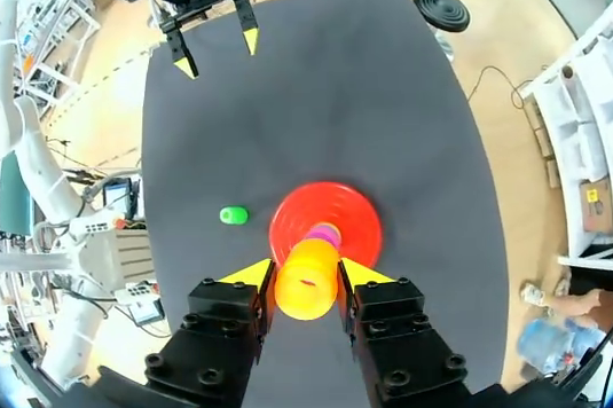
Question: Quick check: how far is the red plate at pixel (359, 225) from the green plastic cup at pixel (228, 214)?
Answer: From the red plate at pixel (359, 225) to the green plastic cup at pixel (228, 214) it is 19.6 cm.

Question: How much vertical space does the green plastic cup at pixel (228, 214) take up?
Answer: In this pose, the height of the green plastic cup at pixel (228, 214) is 5.3 cm.

